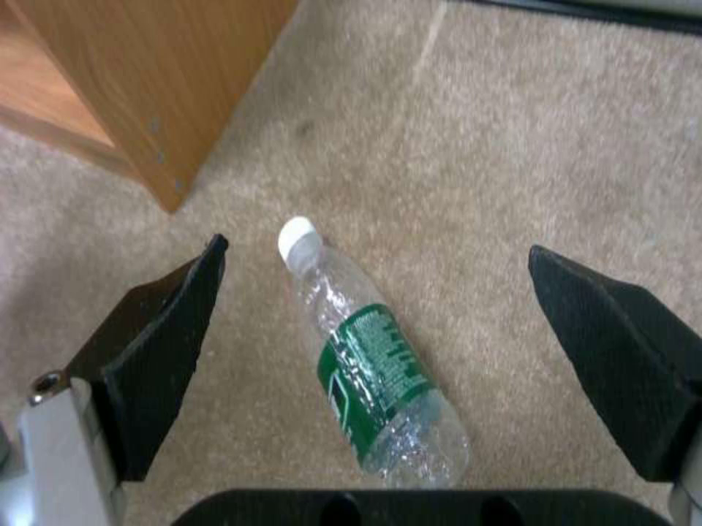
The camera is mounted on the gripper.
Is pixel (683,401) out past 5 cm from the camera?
Yes
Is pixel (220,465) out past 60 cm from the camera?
No
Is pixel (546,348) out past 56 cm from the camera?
No
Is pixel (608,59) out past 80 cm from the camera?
No
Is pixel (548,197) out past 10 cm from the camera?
Yes
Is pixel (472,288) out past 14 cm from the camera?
Yes
